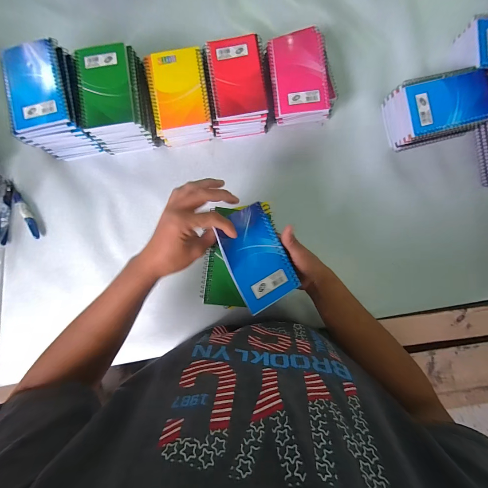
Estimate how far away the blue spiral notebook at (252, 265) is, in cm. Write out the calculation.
Endpoints: (216, 208), (265, 309)
Physical span ≈ 15.0 cm
Span in the image = √((265 - 216)² + (309 - 208)²) = 112 px
Focal length ≈ 250 px
Distance from the camera = focal length · physical span / span in the image = 250 · 15.0 / 112 = 33.5 cm
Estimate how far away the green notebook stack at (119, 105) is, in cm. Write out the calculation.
Endpoints: (104, 44), (122, 153)
Physical span ≈ 18.7 cm
Span in the image = √((122 - 104)² + (153 - 44)²) = 110 px
Distance from the camera = focal length · physical span / span in the image = 250 · 18.7 / 110 = 42.5 cm
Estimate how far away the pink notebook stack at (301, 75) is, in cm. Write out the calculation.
Endpoints: (296, 31), (307, 122)
Physical span ≈ 16.0 cm
Span in the image = √((307 - 296)² + (122 - 31)²) = 92 px
Distance from the camera = focal length · physical span / span in the image = 250 · 16.0 / 92 = 43.5 cm
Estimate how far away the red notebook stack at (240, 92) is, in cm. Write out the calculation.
Endpoints: (231, 37), (243, 137)
Physical span ≈ 17.5 cm
Span in the image = √((243 - 231)² + (137 - 37)²) = 101 px
Distance from the camera = focal length · physical span / span in the image = 250 · 17.5 / 101 = 43.3 cm
